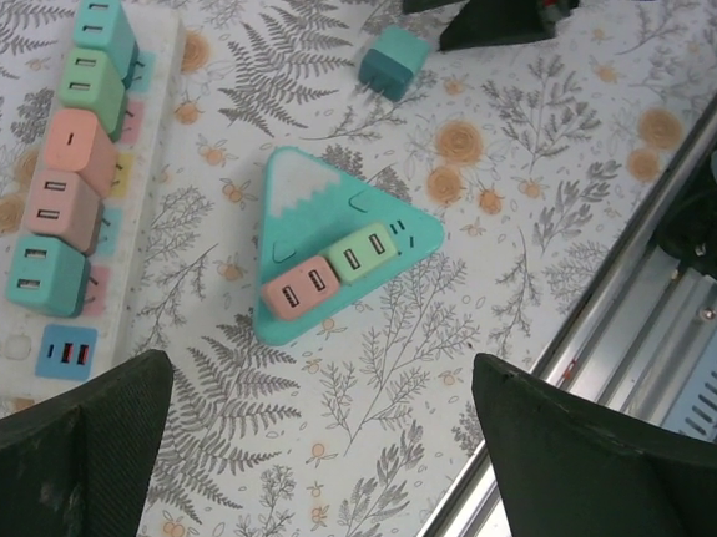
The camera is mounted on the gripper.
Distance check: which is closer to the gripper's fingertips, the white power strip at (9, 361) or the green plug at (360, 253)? the green plug
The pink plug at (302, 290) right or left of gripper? left
